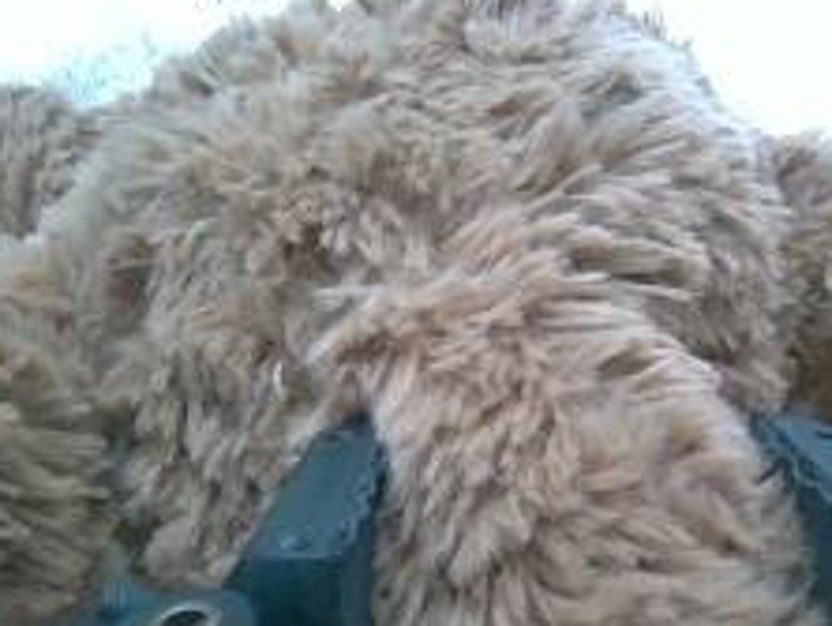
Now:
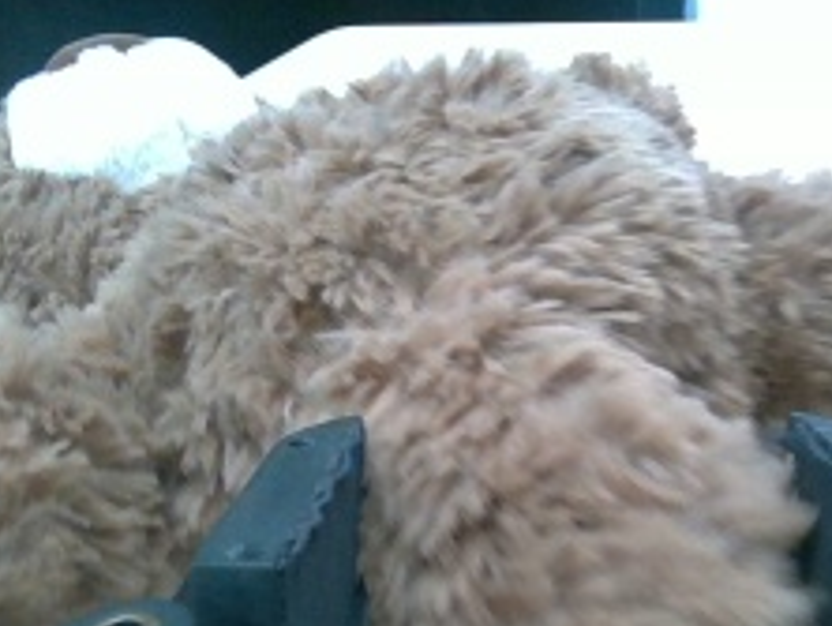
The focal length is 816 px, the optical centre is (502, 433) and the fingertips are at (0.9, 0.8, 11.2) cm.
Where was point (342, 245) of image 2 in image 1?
[344, 179]
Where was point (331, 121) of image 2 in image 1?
[330, 33]
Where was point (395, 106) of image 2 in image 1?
[406, 21]
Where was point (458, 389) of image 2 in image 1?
[496, 376]
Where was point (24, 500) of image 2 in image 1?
out of view
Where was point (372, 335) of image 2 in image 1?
[384, 294]
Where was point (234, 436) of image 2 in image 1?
[200, 397]
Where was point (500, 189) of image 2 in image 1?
[533, 124]
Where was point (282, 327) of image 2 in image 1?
[269, 271]
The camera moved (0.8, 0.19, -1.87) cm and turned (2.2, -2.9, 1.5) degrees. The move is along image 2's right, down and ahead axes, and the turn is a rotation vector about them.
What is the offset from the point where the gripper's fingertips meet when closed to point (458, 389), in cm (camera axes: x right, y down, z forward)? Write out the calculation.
Match in image 1: (496, 376)
Lens distortion: small
Without the rotation = (496, 376) rotated by (-2.2, 2.9, -1.5) degrees = (536, 407)
Disparity in x = 536 − 458 = 78 px
Pixels from centre = 536 − 502 = 34 px
Depth = (focal length × move right − pixels from centre × move ahead) / disparity = (816 × 0.8 − 34 × (-1.87)) / 78 = (652.8 − (-63.58)) / 78 = 716.38 / 78 = 9.2 cm
Right of the camera = (x − centre x) × depth / focal length = (458 − 502) × 9.2 / 816 = -0.5 cm
Down from the camera = (y − centre y) × depth / focal length = (389 − 433) × 9.2 / 816 = -0.5 cm
Offset = (right, down, depth) − fingertips = (-0.5, -0.5, 9.2) − (0.9, 0.8, 11.2) = (-1.4, -1.3, -2.0) cm
Would closing now pinch that exact spot? no
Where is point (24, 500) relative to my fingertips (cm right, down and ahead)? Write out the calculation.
Match in image 1: out of view, so can't triangulate
Depth ≈ 12.8 cm
Right of the camera = (x − centre x) × depth / focal length = (24 − 502) × 12.8 / 816 = -7.5 cm
Down from the camera = (y − centre y) × depth / focal length = (500 − 433) × 12.8 / 816 = 1.1 cm
Offset = (right, down, depth) − fingertips = (-7.5, 1.1, 12.8) − (0.9, 0.8, 11.2) = (-8.4, 0.3, 1.6) cm
Would closing now pinch that exact spot? no
